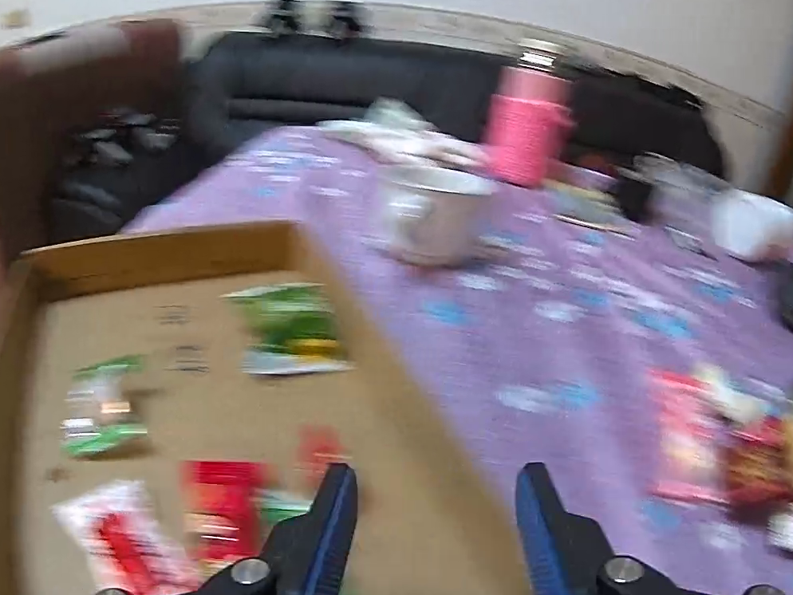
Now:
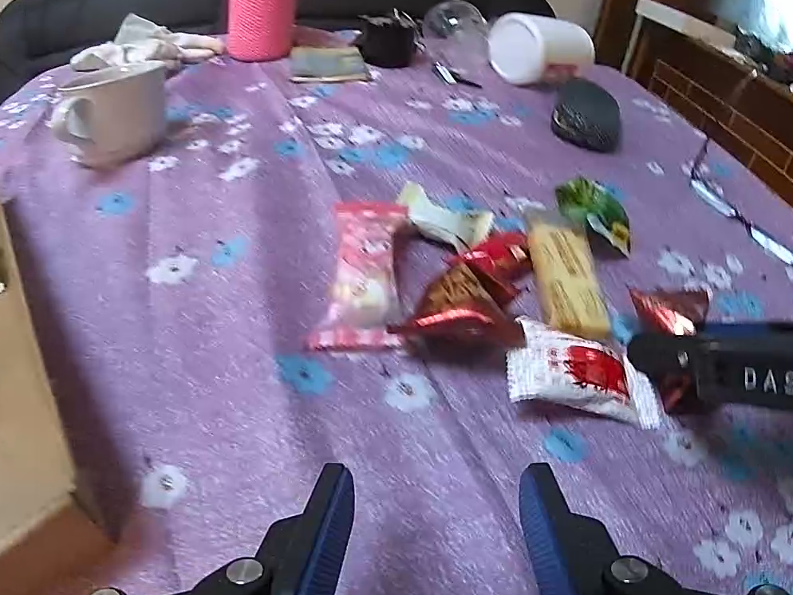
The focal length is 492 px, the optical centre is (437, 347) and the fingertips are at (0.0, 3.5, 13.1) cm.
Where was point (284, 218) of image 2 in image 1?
[613, 372]
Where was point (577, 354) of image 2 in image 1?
out of view
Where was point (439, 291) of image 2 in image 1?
[740, 463]
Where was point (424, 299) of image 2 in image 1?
[729, 466]
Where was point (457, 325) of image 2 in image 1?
[755, 490]
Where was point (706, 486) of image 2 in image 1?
out of view
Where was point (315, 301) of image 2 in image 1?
[651, 454]
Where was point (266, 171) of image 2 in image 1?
[585, 320]
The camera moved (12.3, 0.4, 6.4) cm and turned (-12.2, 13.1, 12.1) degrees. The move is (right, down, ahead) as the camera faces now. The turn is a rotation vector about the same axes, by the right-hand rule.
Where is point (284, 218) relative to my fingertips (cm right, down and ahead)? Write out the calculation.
Match in image 1: (613, 372)
Lens distortion: too large to triangulate
Depth: about 25.9 cm
Right of the camera: about -8.6 cm
Down from the camera: about -7.2 cm
From the fingertips = (right, down, depth) - fingertips = (-8.6, -7.2, 25.9) - (0.0, 3.5, 13.1) = (-8.6, -10.7, 12.8) cm
Between the fingers? no
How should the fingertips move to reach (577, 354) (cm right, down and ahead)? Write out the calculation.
Match in image 1: out of view, so can't triangulate
Depth: about 19.5 cm
Right of the camera: about 5.7 cm
Down from the camera: about 0.3 cm
From the fingertips = (right, down, depth) - fingertips = (5.7, 0.3, 19.5) - (0.0, 3.5, 13.1) = (5.7, -3.2, 6.4) cm
Between the fingers? no
